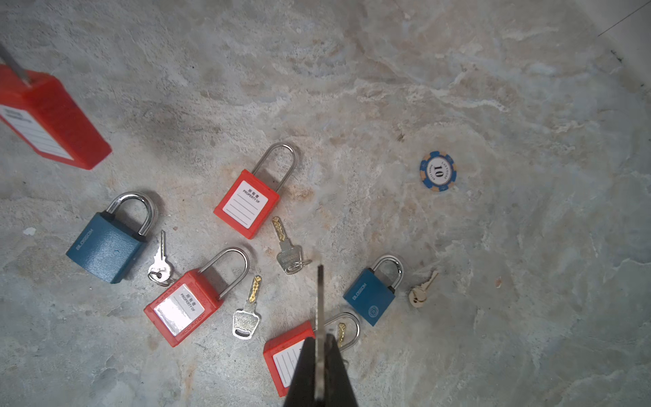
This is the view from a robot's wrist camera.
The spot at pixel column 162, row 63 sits 22 cm from the camera.
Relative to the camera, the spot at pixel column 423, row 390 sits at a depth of 23 cm.
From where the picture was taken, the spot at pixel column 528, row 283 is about 25 cm away.
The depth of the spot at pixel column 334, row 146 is 23 cm.
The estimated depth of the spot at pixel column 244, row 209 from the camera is 20 cm.
